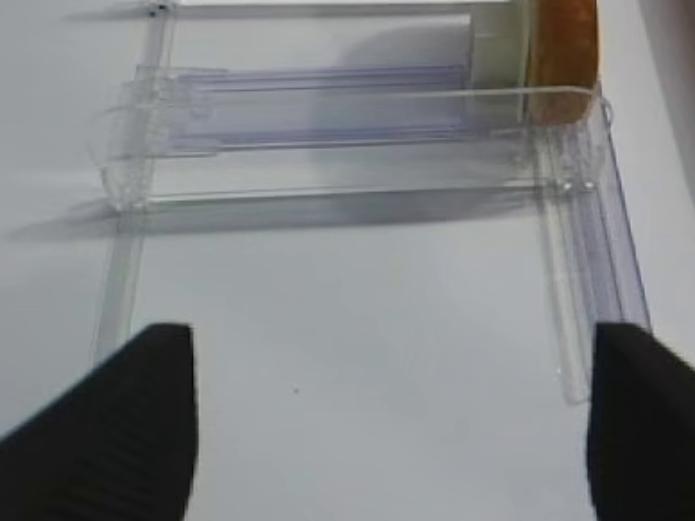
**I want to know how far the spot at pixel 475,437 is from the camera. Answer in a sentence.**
The z-distance from the camera to the spot at pixel 475,437 is 284 mm.

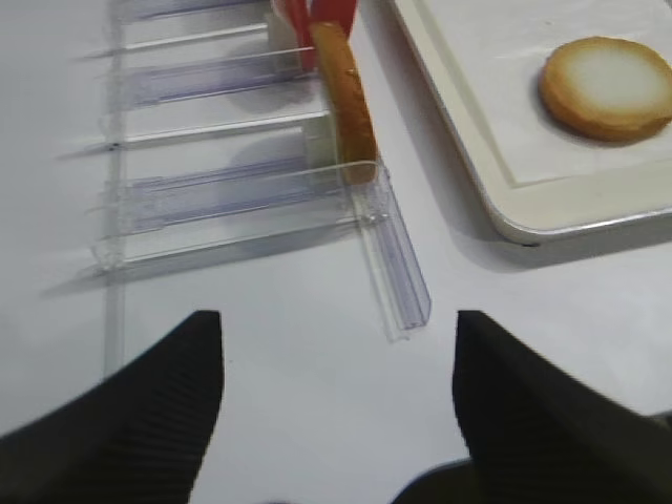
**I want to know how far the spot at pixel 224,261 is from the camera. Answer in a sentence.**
The z-distance from the camera to the spot at pixel 224,261 is 321 mm.

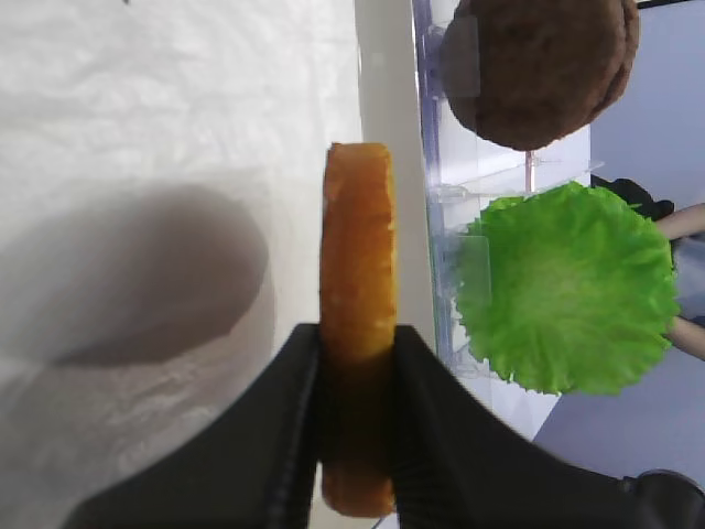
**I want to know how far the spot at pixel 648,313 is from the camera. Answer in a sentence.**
The z-distance from the camera to the spot at pixel 648,313 is 283 mm.

